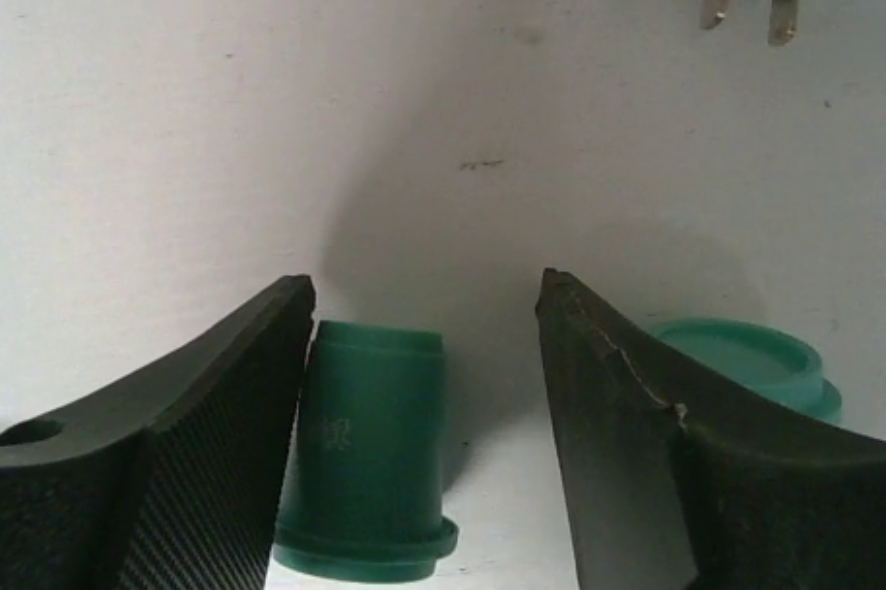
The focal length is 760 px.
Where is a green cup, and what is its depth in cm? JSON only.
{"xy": [363, 521], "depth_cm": 12.7}
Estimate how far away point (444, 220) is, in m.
0.16
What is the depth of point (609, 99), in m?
0.15
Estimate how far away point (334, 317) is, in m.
0.16
